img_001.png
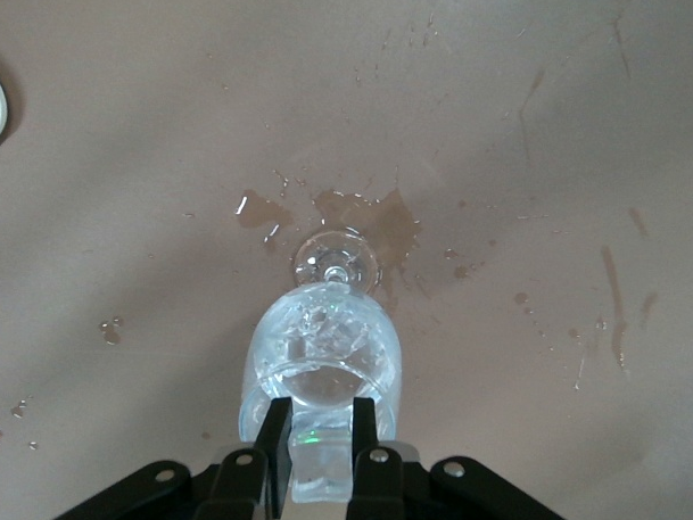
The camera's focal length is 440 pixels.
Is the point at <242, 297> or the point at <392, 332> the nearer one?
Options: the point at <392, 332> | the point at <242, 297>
the point at <392, 332>

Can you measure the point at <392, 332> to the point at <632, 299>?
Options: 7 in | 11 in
11 in

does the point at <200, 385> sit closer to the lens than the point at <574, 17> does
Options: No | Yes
No

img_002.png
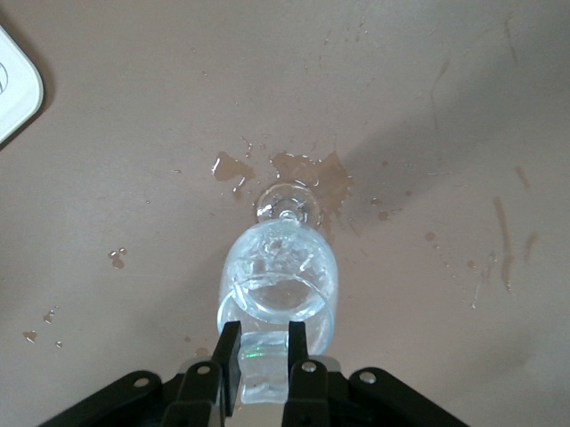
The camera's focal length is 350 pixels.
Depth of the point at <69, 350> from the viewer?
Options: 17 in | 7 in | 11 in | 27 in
17 in

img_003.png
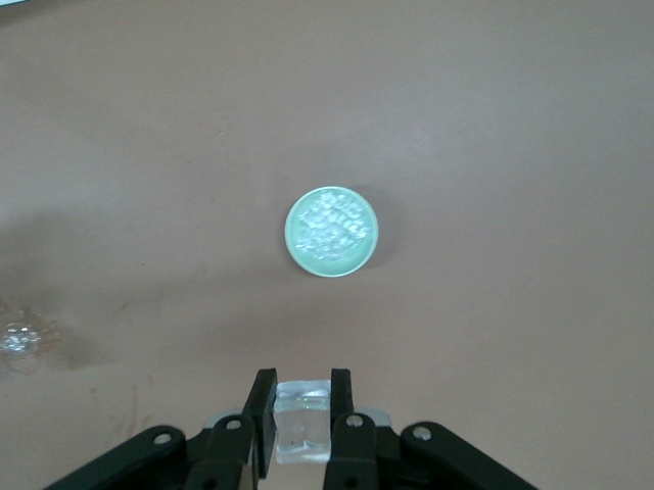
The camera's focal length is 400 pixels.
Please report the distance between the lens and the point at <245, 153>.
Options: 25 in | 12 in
25 in

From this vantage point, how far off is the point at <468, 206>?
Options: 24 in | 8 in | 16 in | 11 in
24 in

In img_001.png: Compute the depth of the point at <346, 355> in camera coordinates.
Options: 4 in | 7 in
7 in

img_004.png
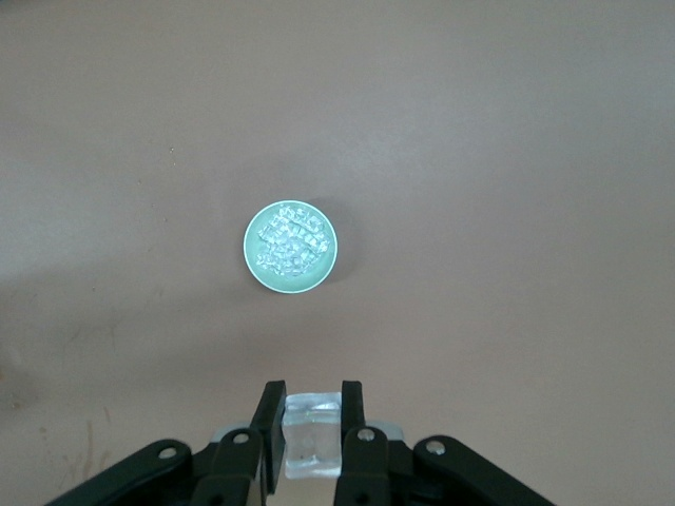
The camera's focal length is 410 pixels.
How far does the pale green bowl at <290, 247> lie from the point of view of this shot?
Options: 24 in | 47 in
24 in

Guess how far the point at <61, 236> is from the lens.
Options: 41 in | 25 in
25 in

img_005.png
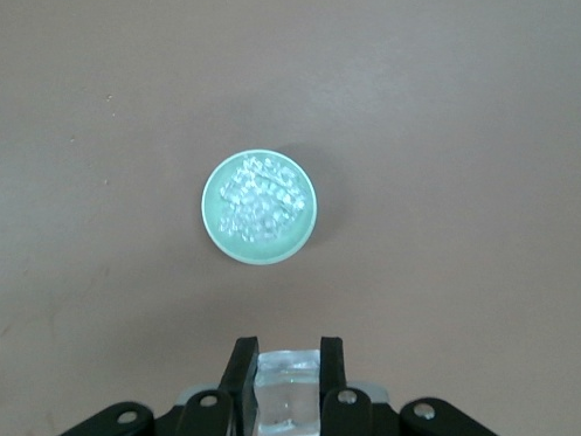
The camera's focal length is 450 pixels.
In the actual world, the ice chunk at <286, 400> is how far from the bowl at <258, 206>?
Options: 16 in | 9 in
16 in

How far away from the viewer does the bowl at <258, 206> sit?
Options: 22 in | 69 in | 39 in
22 in

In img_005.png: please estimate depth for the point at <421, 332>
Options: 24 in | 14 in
24 in

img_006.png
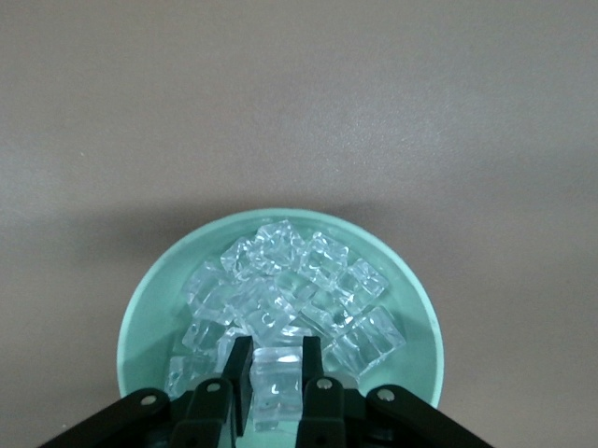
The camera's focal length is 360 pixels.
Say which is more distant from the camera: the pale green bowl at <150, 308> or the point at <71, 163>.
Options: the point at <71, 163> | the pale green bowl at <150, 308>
the point at <71, 163>

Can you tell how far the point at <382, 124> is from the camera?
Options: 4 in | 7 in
7 in

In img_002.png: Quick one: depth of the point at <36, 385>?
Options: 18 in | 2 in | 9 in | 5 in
18 in

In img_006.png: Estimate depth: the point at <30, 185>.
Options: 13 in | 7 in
7 in

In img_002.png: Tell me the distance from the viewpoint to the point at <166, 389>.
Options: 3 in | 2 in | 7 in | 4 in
4 in

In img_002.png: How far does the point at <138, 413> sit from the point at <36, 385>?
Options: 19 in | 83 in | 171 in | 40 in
19 in

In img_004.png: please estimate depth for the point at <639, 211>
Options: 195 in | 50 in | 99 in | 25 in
25 in

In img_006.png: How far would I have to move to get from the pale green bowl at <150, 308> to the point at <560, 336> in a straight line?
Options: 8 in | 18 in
8 in

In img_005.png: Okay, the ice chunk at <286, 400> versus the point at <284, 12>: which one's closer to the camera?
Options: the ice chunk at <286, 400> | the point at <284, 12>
the ice chunk at <286, 400>

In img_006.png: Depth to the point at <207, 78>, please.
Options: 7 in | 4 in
7 in

